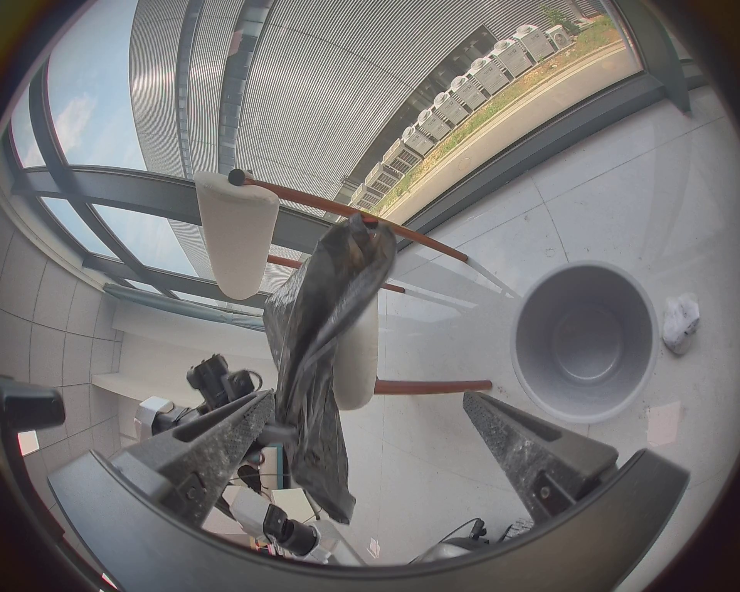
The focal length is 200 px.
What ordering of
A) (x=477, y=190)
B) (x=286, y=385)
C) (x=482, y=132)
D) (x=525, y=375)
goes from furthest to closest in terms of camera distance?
1. (x=477, y=190)
2. (x=482, y=132)
3. (x=525, y=375)
4. (x=286, y=385)

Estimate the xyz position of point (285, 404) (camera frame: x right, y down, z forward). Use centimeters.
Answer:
(-7.5, 9.7, 15.9)

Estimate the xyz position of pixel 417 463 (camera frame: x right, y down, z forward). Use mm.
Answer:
(186, 640, 620)

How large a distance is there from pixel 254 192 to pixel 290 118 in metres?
0.44

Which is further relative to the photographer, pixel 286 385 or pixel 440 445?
pixel 440 445

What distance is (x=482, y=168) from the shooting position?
22.46 inches

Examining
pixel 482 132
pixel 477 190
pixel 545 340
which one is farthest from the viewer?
pixel 477 190

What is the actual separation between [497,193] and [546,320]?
0.48 meters

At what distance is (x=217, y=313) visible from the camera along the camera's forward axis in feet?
7.16

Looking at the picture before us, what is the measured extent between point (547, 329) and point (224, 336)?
9.885ft

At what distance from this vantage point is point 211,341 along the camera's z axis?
2125mm

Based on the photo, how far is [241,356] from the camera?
2.32 meters

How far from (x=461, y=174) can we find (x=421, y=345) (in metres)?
0.67

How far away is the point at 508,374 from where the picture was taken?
458mm

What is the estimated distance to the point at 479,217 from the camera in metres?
0.63

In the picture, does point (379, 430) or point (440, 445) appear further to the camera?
point (379, 430)

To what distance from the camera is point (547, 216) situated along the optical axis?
423 millimetres

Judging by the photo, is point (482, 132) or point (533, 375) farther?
point (482, 132)

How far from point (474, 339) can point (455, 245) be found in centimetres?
35.5

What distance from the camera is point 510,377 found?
45.2cm

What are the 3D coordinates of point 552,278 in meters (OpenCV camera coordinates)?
(0.283, -0.027, 0.242)

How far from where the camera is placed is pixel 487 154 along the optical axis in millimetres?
523

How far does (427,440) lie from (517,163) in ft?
3.20
